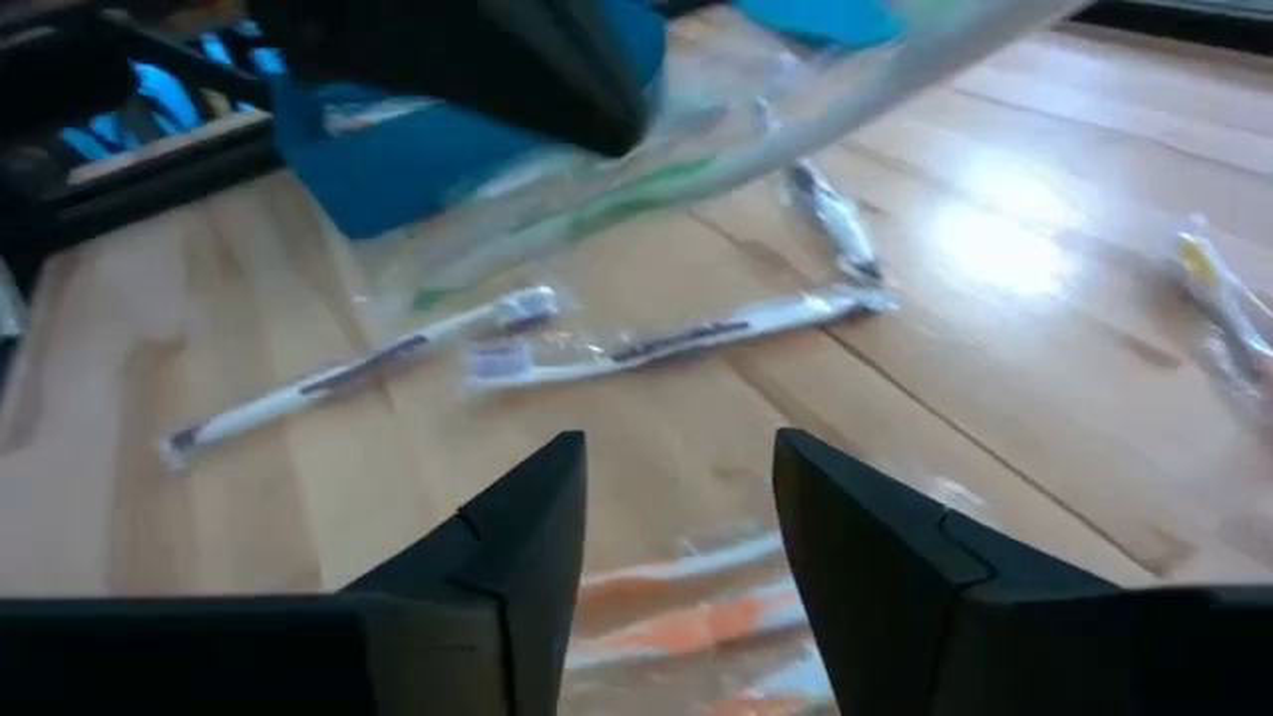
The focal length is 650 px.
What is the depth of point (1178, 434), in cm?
21.7
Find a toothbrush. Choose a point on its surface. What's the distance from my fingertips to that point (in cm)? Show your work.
Where the fingertips would meet: at (696, 463), depth ≈ 10.9 cm
Toothbrush: at (528, 307), depth ≈ 31.8 cm
Forward = object depth − fingertip depth = 31.8 − 10.9 = 20.9 cm
Right of the fingertips ≈ -6.2 cm
Down from the fingertips ≈ -4.1 cm
Distance = √(forward² + right² + down²) = √(20.9² + (-6.2)² + (-4.1)²) = 22.2 cm
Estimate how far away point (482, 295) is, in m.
0.343
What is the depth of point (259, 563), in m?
0.241
